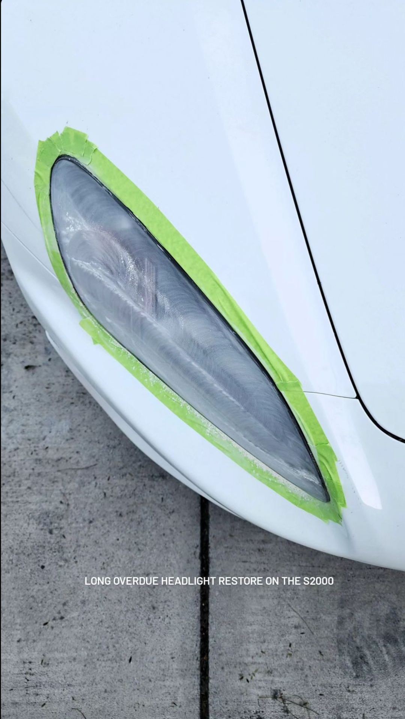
how big is the green masking tape lengthwise
Answer:
646 millimeters
how big is the sanded headlight lens located at column 171, row 324 lengthwise
Answer:
562 millimeters
what is distance of the green masking tape to the camera
Answer:
969 millimeters
Estimate the distance that separates the green masking tape located at column 213, row 294 and the sanded headlight lens located at column 171, row 324.
Answer:
72 millimeters
